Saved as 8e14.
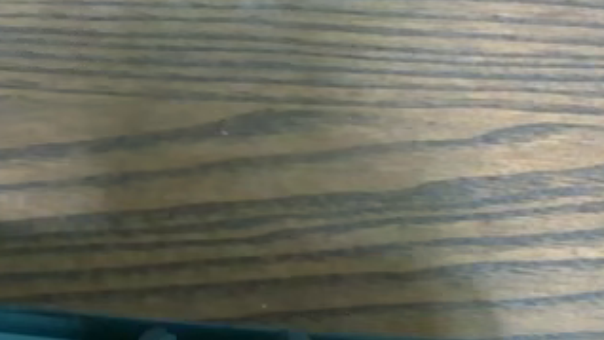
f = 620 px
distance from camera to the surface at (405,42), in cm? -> Approximately 19.2 cm.
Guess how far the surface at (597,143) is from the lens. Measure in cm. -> Approximately 18.9 cm.
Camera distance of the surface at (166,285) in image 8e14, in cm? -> Approximately 16.8 cm.
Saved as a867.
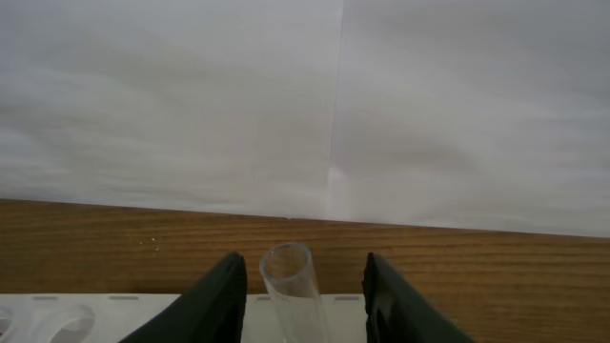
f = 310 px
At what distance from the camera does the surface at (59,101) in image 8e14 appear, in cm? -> Approximately 17.9 cm.
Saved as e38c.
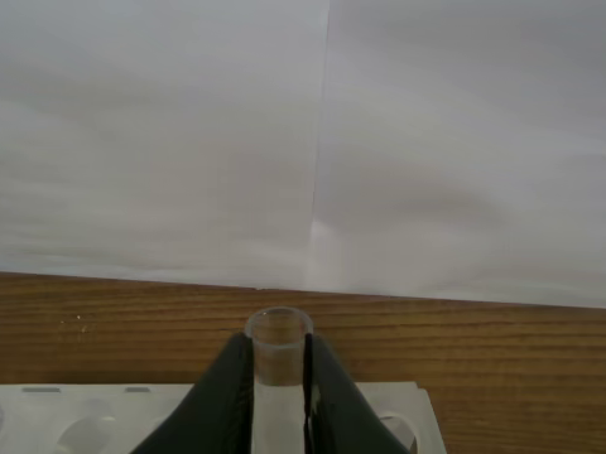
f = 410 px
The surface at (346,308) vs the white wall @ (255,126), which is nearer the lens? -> The white wall @ (255,126).
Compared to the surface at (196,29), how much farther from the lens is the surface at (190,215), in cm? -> Approximately 6.1 cm.
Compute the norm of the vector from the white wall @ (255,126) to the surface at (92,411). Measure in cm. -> Approximately 15.6 cm.
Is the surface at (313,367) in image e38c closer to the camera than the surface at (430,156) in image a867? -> Yep.
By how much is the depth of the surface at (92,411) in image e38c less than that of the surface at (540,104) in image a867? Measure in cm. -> 9.9 cm.
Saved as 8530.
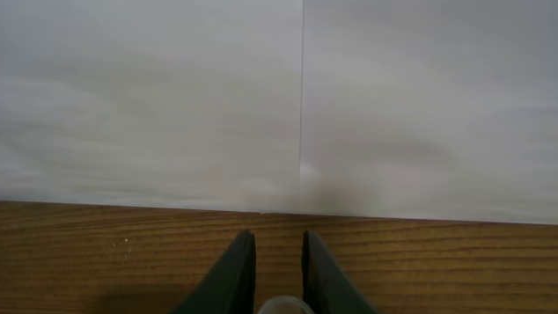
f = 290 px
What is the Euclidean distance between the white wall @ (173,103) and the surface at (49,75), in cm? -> Approximately 8.6 cm.
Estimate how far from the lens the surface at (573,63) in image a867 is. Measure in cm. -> Approximately 19.6 cm.
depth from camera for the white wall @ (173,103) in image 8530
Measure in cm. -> Approximately 20.2 cm.
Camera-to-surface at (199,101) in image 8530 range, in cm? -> Approximately 19.9 cm.
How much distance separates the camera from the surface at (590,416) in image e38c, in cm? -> Approximately 22.6 cm.
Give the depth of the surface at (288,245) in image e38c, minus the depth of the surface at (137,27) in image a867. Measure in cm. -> 6.4 cm.
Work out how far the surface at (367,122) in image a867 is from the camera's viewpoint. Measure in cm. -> Approximately 22.9 cm.
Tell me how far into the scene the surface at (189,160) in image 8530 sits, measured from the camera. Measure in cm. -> Approximately 23.3 cm.
